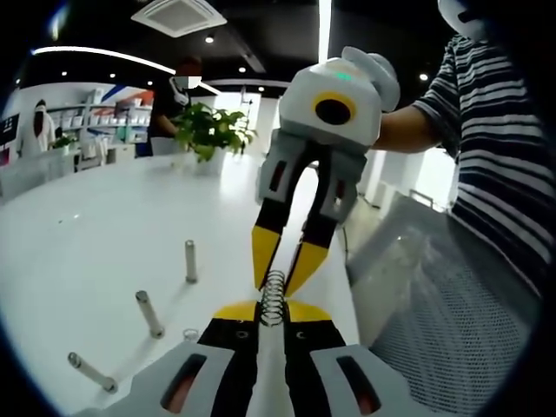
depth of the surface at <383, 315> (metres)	0.197
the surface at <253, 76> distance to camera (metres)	3.912
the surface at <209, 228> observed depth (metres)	0.344
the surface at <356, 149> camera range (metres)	0.131
